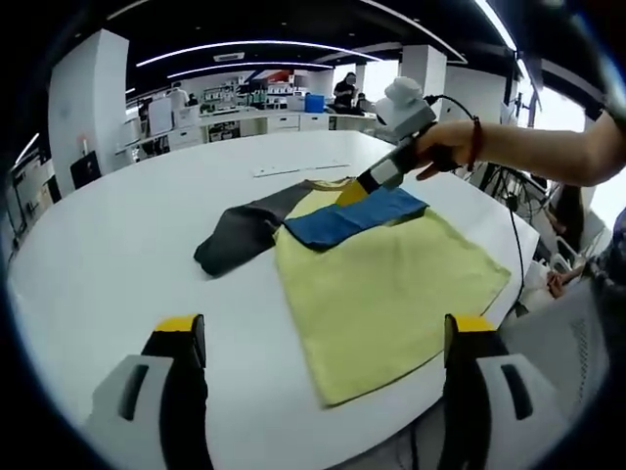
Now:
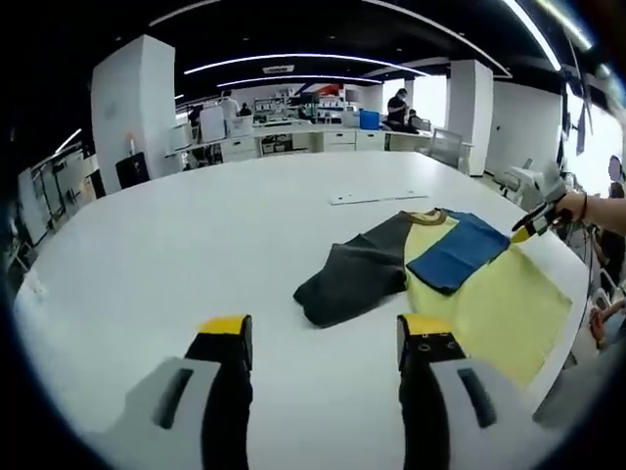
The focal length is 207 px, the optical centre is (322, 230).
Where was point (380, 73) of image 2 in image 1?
[331, 59]
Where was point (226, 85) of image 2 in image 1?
[176, 76]
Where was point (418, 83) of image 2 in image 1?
[369, 68]
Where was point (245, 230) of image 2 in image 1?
[178, 204]
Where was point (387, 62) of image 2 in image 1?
[339, 47]
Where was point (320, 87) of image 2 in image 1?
[270, 74]
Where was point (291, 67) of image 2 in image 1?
[242, 54]
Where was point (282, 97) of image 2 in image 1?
[231, 85]
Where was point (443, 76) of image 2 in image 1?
[395, 61]
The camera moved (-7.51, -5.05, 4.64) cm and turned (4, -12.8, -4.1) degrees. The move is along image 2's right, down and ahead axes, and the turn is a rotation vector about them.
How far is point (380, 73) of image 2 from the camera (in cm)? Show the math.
Same point in image 1: (331, 59)
Lens distortion: too large to triangulate
Depth ~ 546.5 cm
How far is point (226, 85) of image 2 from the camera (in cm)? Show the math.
Same point in image 1: (176, 76)
Lens distortion: too large to triangulate
Depth ~ 504.8 cm
